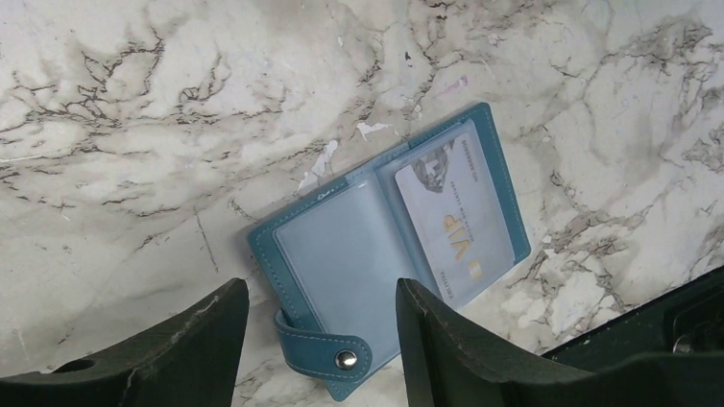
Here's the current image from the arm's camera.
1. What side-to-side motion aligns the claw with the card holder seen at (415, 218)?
It comes to 1.8 in right.
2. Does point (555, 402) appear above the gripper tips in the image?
No.
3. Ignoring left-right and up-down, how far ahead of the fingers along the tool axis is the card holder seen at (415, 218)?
Approx. 2.7 in.
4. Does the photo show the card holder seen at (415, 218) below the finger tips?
No.
